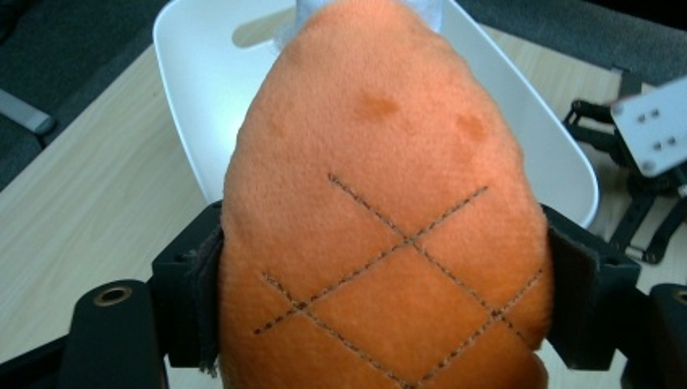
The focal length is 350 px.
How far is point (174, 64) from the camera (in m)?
0.240
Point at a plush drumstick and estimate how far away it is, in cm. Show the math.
Location: (381, 227)
Edge pixels: (224, 194), (532, 194)
Size in pixels = 532 − 224 = 308 px
True size ≈ 6.2 cm
Distance = focal length × true size / size in pixels = 350 × 6.2 / 308 = 7.0 cm
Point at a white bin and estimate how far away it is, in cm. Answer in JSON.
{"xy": [201, 106], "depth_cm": 29.0}
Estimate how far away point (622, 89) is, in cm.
37.4
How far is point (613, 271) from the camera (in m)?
0.064
